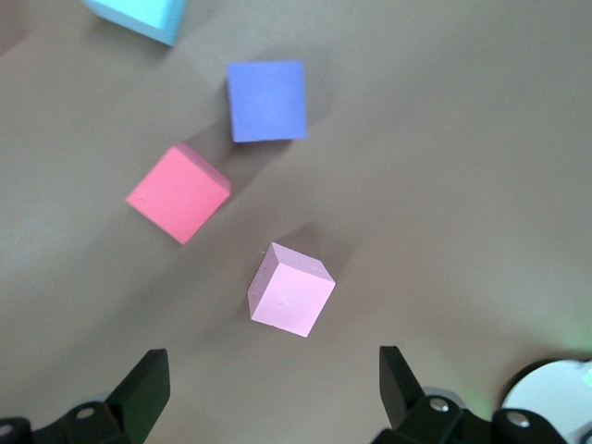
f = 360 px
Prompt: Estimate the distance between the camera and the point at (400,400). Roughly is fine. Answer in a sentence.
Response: As far as I can tell, the point at (400,400) is 118 mm from the camera.

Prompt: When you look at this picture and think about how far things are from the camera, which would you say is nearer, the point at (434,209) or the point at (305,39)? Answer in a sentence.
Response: Weighing the point at (434,209) against the point at (305,39) for camera distance, the nearer is the point at (305,39).

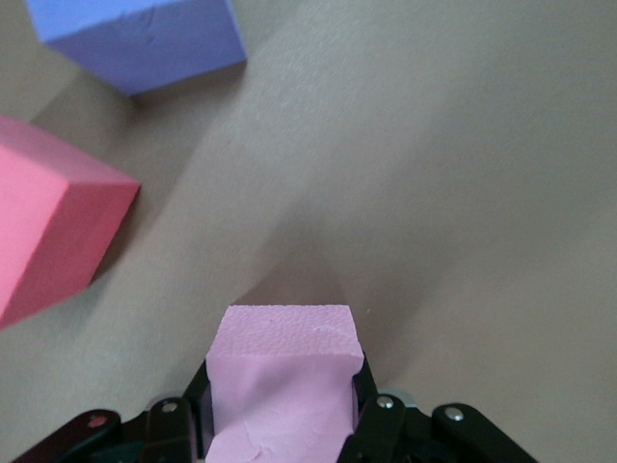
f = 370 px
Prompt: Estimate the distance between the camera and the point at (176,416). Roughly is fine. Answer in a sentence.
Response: As far as I can tell, the point at (176,416) is 109 mm from the camera.

